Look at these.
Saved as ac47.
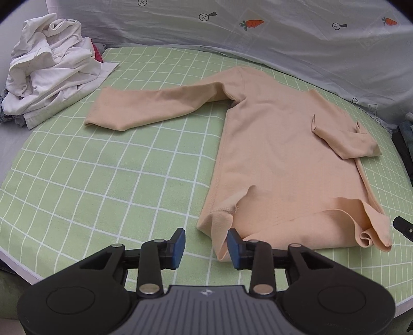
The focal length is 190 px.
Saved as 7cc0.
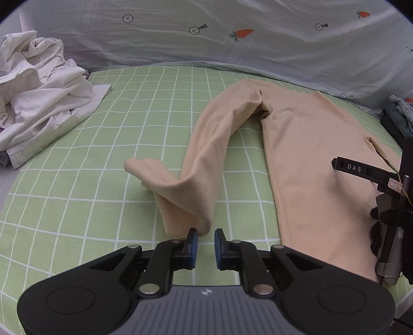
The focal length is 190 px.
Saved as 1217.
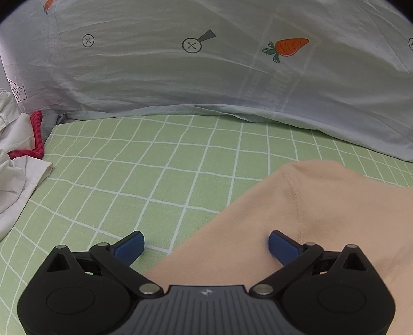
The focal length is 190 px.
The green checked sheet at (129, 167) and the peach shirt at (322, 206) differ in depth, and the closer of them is the peach shirt.
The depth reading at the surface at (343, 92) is 0.229 metres.
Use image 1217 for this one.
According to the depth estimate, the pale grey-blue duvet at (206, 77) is 0.265 metres from the camera.
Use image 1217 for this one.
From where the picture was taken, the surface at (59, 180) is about 0.211 metres away.
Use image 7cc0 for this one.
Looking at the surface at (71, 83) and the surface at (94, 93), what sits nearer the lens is the surface at (71, 83).
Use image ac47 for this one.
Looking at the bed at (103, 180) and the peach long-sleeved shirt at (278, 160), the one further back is the peach long-sleeved shirt.
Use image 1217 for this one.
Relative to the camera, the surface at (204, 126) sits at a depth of 0.272 metres.
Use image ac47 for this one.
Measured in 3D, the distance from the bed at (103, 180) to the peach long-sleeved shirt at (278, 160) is 0.277 metres.
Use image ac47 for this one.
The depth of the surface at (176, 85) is 0.373 metres.
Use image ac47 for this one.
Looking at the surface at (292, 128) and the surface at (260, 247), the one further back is the surface at (292, 128).
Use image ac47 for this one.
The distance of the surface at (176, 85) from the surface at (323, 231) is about 0.389 metres.
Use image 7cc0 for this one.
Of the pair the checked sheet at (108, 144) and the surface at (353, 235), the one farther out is the checked sheet at (108, 144).
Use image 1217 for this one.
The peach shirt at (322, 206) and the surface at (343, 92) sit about 0.220 metres from each other.
